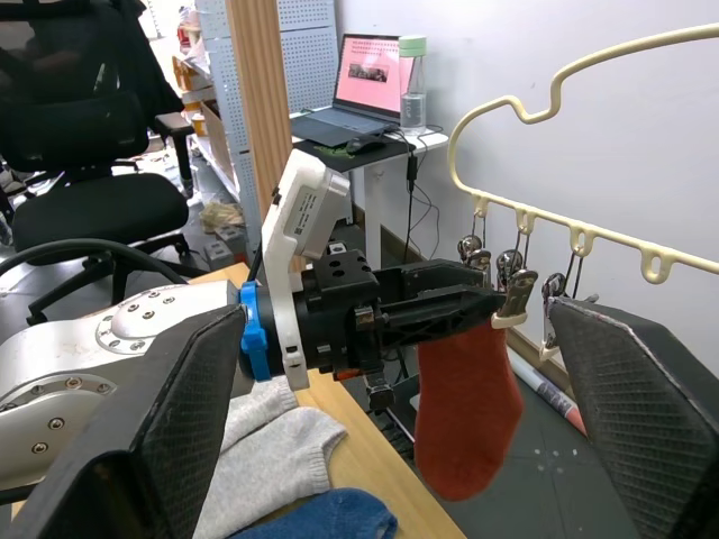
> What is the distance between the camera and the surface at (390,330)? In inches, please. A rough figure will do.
The camera is 9 inches from the surface at (390,330).
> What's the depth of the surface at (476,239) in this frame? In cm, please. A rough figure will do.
Its depth is about 28 centimetres.
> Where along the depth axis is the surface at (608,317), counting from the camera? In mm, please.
It's roughly 85 millimetres from the lens.
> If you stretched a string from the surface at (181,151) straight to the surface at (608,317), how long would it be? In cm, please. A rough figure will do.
168 centimetres or so.
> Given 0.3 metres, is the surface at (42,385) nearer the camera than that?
yes
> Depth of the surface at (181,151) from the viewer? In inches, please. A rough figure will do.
Looks like 61 inches.
